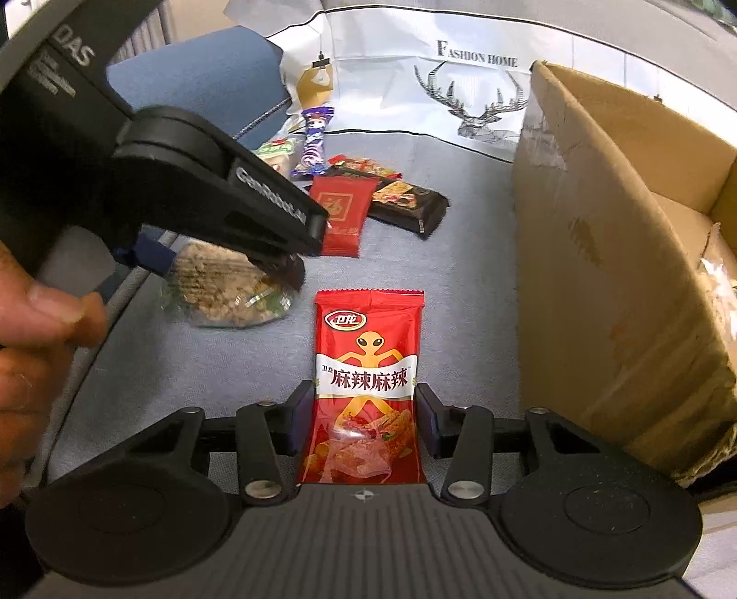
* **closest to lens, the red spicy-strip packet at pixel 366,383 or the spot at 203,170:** the spot at 203,170
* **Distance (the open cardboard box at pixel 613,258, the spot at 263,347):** 7.1 inches
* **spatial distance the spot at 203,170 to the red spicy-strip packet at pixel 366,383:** 4.1 inches
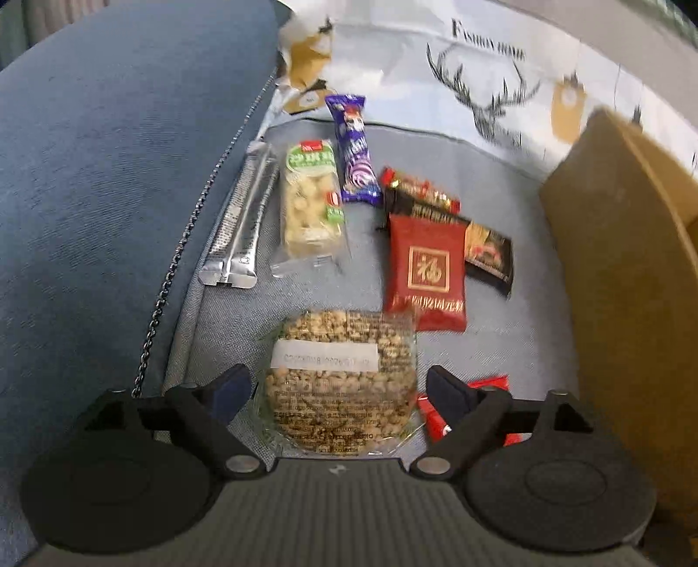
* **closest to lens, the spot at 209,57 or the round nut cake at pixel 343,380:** the round nut cake at pixel 343,380
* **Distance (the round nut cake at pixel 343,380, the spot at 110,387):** 4.0 inches
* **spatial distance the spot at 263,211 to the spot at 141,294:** 4.7 inches
